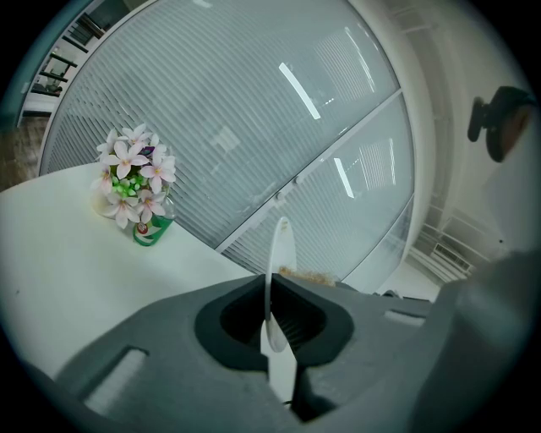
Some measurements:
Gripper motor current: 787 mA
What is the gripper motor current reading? 787 mA
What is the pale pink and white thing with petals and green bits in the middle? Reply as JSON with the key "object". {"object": "bunch of flowers"}
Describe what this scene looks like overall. A wide, round-edged view shows a gripper holding a thin, pale object above a white surface in a bright indoor room. A bunch of pale pink and white flowers stands on the left side of the surface. Behind it are large glass panels with blinds and reflections of ceiling lights.
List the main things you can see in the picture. A gripper, a thin pale object in its jaws, a bunch of flowers, a white table and glass panels with blinds.
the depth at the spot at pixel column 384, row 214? approx. 33.4 inches
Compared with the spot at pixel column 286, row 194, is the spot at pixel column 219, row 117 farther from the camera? no
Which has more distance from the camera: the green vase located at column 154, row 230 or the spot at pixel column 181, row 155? the spot at pixel column 181, row 155
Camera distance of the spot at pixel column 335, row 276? approx. 36.9 inches
